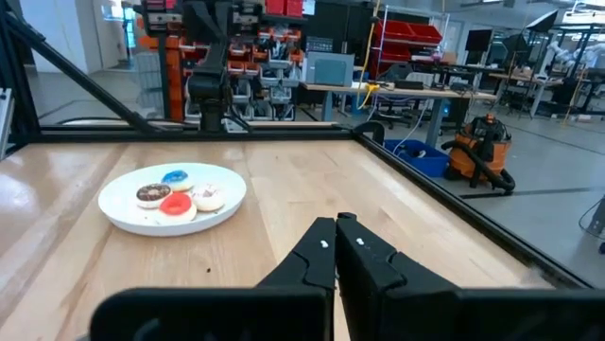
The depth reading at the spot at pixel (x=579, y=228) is 7.1 feet.
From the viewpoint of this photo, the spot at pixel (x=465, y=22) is 14.9 feet away.
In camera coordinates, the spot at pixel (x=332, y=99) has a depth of 8.3 feet.
